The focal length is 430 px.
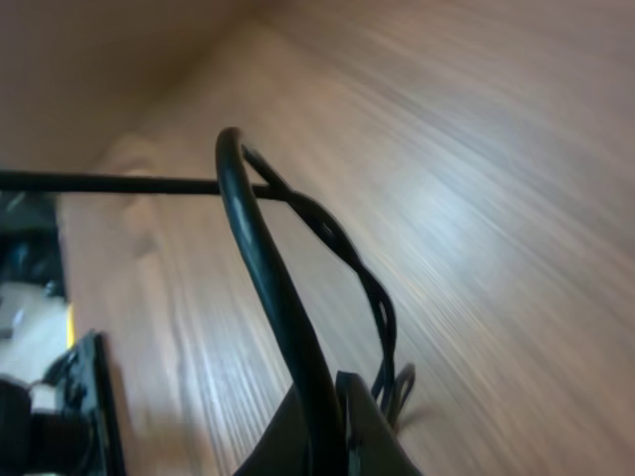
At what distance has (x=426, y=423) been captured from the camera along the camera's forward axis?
1.077ft

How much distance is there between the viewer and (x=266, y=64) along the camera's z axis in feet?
2.19

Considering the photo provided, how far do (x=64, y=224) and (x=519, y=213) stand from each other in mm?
759

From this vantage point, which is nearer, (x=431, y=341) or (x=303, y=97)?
(x=431, y=341)

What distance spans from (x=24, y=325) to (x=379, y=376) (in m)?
2.55

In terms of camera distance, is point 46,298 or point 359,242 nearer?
point 359,242

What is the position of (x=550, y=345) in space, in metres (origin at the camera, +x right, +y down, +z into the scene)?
(0.171, 0.079, 0.307)

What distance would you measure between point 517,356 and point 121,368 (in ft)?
1.50

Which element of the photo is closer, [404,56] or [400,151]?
[400,151]

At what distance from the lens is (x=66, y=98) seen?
751 mm

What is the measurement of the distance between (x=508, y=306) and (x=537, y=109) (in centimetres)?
19.3

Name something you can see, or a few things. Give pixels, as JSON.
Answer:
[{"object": "twisted thin strands", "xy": [372, 292]}]

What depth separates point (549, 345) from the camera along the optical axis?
0.31 m

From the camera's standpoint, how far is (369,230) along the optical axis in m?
0.43

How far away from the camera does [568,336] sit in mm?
303

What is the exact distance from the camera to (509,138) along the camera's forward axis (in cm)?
39.6

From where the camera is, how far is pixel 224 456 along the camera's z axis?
409 mm

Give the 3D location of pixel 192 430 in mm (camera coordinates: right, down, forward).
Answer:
(-128, 197, 443)
